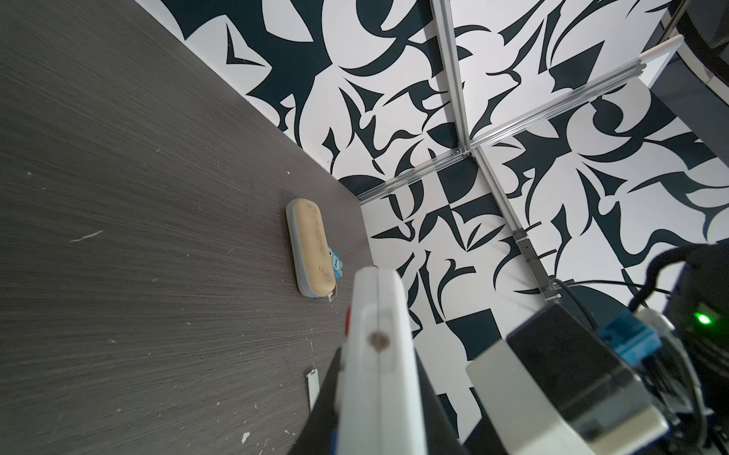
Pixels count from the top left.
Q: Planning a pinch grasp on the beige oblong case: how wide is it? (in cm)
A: 6.7 cm.
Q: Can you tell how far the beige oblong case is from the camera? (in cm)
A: 44.7 cm.
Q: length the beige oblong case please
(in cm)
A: 17.5 cm.
